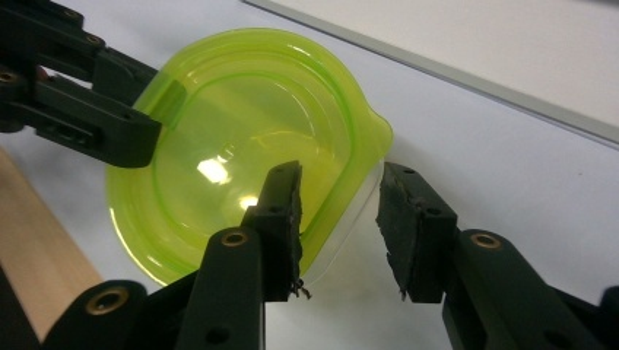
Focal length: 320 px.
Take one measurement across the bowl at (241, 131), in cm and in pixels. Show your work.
True size ≈ 11.1 cm
Opposite edges: (136, 102), (348, 229)
Size in the image = √((348 - 136)² + (229 - 102)²) = 247 px
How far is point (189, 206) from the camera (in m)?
0.125
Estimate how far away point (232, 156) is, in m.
0.130
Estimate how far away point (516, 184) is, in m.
0.157
